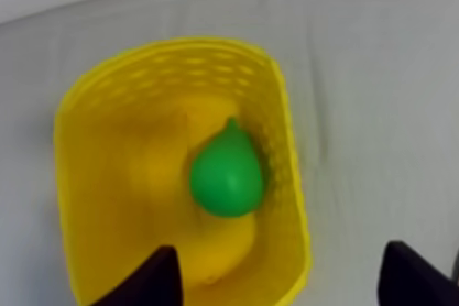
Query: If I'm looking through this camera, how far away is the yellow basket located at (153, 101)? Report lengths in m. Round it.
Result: Looking through the camera, the yellow basket located at (153, 101) is about 0.40 m away.
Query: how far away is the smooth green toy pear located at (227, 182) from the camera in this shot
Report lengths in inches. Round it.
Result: In camera coordinates, the smooth green toy pear located at (227, 182) has a depth of 14 in.
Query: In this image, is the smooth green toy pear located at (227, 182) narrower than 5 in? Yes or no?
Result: yes
